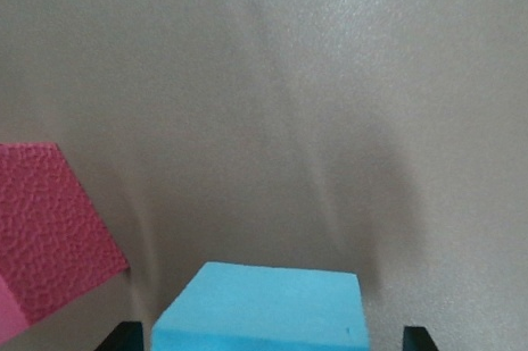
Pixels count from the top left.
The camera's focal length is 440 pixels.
Which direction, right or left, do you sweep the red cube at (38, 222) to get it farther from the gripper, as the camera sees it? -> left
If a tool sits on the right side of the red cube at (38, 222) in the camera's view and pushes it sideways, will the red cube at (38, 222) move away from the gripper? -> yes
With y pointing up, when moving the mouse from the red cube at (38, 222) to the light blue cube at (264, 348), is the vertical offset negative or positive? -> negative
If the photo were read like a map with north at the top, which of the light blue cube at (264, 348) or the red cube at (38, 222) would be further north? -> the red cube
